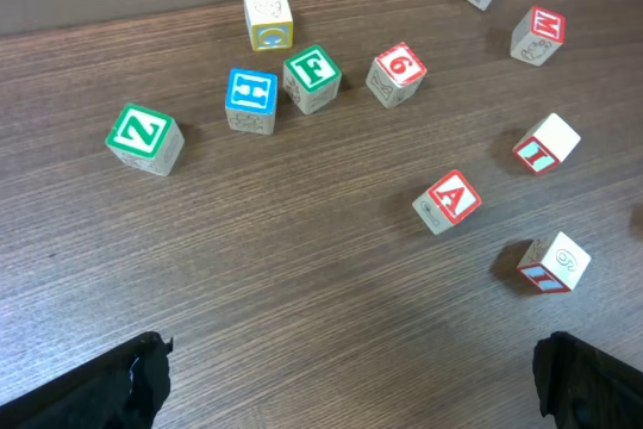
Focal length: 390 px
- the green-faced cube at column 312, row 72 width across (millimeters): 37
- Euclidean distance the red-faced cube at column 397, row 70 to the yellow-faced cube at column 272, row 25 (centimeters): 9.2
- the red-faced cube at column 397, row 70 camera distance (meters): 0.272
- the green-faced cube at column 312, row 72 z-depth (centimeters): 25.8
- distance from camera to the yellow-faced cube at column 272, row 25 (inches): 10.5
